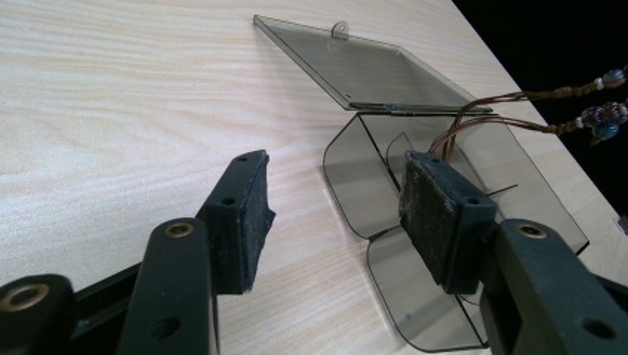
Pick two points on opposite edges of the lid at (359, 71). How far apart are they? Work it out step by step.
Actual span ≈ 15.0 cm
Opposite edges: (259, 27), (449, 111)
Span in pixels = √((449 − 259)² + (111 − 27)²) = 208 px
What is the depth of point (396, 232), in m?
0.16
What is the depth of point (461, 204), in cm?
7.7
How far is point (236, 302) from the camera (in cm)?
13.5
